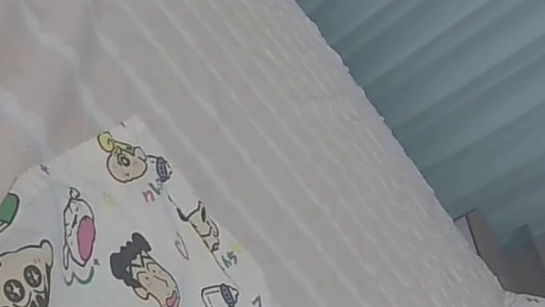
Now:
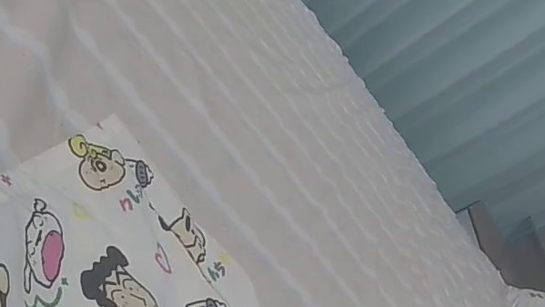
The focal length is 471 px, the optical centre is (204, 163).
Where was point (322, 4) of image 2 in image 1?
[323, 16]
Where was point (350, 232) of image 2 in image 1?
[351, 232]
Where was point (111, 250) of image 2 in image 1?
[136, 236]
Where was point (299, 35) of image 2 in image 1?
[301, 45]
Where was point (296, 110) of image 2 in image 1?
[299, 116]
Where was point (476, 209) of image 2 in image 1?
[473, 217]
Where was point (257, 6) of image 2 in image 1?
[261, 18]
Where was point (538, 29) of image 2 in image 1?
[533, 40]
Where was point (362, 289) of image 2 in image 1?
[362, 285]
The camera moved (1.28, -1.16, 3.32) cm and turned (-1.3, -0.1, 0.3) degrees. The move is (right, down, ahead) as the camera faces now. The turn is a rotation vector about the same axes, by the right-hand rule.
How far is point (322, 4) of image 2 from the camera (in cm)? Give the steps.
Same point in image 1: (323, 16)
Lens distortion: too large to triangulate
Estimated depth ≈ 133.1 cm
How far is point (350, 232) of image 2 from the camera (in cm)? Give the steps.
Same point in image 1: (351, 232)
Lens distortion: small
Corrected for the turn = (351, 232) rotated by (1.3, 0.1, -0.3) degrees = (352, 220)
Disparity in y = 220 - 232 = -12 px
Pixels from centre = 220 - 163 = 57 px
Depth = (focal length * move down - pixels from centre * move ahead) / disparity = (471 * (-1.16) - 57 * 3.32) / (-12) = (-546.36 - 189.24) / (-12) = -735.6 / (-12) = 61.3 cm
